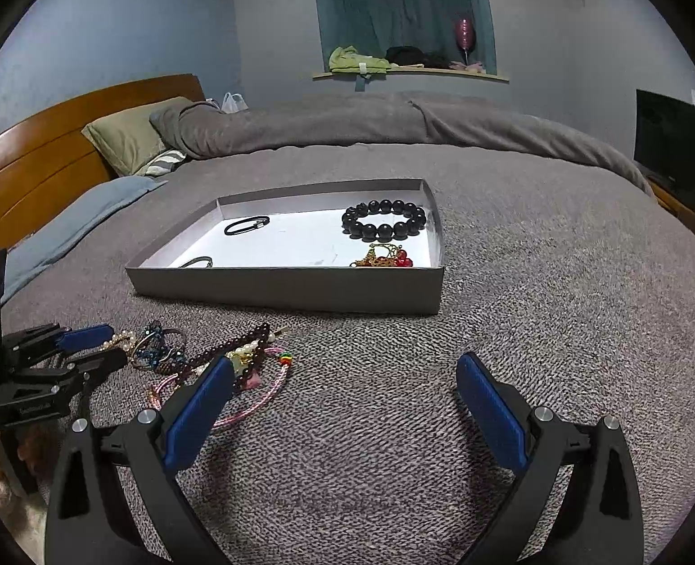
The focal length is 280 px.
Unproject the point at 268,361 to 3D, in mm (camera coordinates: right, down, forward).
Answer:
(-47, 47, 155)

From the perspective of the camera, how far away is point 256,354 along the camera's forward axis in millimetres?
151

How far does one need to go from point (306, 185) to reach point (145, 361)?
0.271 metres

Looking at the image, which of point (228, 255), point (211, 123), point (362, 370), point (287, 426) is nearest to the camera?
point (287, 426)

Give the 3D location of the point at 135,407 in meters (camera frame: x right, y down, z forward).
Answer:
(-0.130, 0.077, 0.120)

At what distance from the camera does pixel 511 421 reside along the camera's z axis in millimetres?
64

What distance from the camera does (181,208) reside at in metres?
0.466

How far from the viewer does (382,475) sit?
0.094 metres

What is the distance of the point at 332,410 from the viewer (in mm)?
122

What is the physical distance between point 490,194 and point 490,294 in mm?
235

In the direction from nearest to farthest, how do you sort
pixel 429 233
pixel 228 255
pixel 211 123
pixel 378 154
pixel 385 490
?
1. pixel 385 490
2. pixel 429 233
3. pixel 228 255
4. pixel 378 154
5. pixel 211 123

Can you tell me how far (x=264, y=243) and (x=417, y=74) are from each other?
7.417 feet

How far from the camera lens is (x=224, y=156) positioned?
873 millimetres

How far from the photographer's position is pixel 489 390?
0.082 meters

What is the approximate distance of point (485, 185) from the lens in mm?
379

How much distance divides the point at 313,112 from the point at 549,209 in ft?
2.659

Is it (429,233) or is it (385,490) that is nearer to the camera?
(385,490)

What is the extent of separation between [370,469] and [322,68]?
2521 mm

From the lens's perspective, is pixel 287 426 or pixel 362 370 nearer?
pixel 287 426

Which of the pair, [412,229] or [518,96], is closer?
[412,229]

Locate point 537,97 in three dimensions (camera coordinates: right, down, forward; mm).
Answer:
(1598, -1541, 1511)

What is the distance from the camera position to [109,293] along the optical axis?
0.787 ft

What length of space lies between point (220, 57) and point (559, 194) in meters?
2.451
